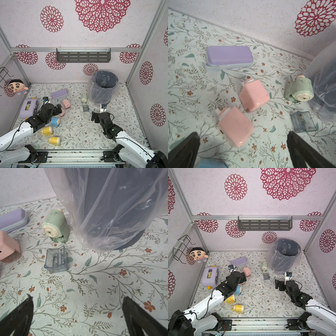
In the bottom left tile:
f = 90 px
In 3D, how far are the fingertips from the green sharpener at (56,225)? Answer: 206 mm
